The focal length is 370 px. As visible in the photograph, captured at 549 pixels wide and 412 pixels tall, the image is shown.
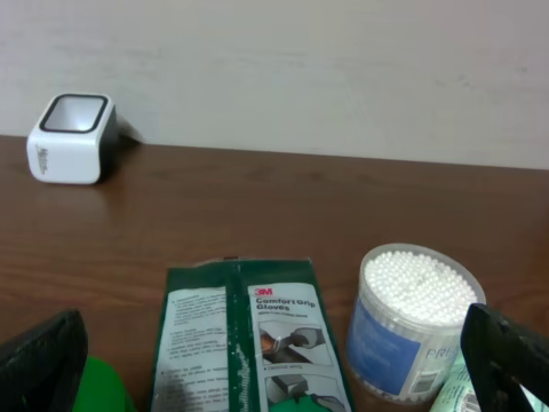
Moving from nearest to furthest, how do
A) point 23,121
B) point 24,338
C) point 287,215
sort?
point 24,338 → point 287,215 → point 23,121

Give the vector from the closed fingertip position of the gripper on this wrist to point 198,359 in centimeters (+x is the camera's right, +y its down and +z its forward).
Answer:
(-5.2, 7.4, 16.6)

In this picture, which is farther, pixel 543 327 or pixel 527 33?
pixel 527 33

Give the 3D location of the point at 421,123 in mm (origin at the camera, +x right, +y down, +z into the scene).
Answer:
(240, -136, 609)

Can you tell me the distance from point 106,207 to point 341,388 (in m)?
0.330

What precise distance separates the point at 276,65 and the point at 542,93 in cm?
42.4

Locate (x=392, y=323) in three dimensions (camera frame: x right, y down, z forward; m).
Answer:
(0.072, 0.071, 0.226)

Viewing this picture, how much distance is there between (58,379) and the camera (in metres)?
0.084

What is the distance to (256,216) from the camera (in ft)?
1.471

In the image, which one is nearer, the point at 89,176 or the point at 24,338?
the point at 24,338

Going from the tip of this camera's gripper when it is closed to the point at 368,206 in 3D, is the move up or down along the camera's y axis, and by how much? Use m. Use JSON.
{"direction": "up", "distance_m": 0.034}

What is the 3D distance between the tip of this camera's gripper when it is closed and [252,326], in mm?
198

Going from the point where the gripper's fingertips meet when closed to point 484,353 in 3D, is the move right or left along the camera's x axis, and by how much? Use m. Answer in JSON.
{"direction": "right", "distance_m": 0.051}

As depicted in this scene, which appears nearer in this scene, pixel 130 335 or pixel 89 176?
pixel 130 335

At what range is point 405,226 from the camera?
46.0 centimetres

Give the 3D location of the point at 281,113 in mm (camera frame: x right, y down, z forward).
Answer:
(12, -147, 594)

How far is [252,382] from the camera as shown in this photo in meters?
0.244

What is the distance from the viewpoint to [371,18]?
1.727 feet

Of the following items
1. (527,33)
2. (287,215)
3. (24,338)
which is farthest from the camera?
(527,33)

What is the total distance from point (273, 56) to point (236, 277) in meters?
0.358

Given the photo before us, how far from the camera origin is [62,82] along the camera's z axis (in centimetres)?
56.3

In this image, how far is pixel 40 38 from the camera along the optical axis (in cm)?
53.0

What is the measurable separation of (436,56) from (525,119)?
19.5 centimetres

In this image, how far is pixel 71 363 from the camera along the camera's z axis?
89 millimetres

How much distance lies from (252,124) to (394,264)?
0.400 metres

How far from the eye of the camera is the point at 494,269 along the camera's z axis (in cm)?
40.2

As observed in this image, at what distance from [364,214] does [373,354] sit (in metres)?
0.249
